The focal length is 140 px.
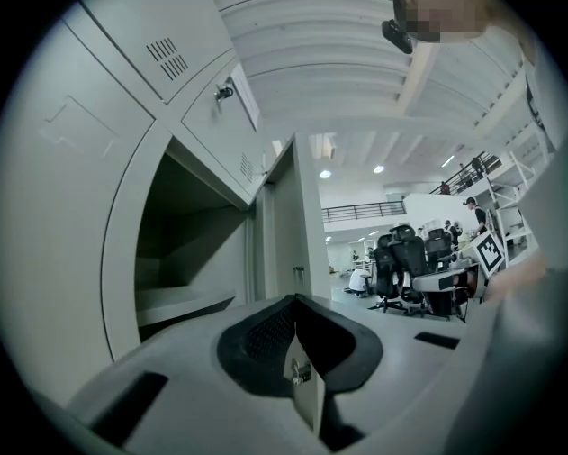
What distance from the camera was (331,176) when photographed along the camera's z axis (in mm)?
5691

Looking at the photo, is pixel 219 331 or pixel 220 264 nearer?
pixel 219 331

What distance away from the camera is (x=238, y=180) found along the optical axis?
29.3 centimetres

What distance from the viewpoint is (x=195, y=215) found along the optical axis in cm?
40.7

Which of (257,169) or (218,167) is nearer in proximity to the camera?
(218,167)

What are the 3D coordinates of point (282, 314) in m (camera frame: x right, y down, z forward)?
(-0.002, 0.058, 0.081)

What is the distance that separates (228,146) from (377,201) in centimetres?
707.6

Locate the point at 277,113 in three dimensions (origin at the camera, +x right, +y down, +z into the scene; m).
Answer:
(-0.085, -1.345, 1.342)

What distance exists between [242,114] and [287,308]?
46.4cm

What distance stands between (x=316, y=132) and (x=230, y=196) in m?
1.579

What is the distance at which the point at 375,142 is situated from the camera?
12.088ft

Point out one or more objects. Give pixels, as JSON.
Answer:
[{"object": "door", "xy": [285, 232]}]

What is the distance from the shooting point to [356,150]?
4203mm

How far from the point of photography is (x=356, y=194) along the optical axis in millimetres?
5867

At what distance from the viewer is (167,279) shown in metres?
0.376

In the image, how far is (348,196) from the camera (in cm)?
596.1

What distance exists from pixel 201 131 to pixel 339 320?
0.280 meters

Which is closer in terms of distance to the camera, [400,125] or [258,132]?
[258,132]
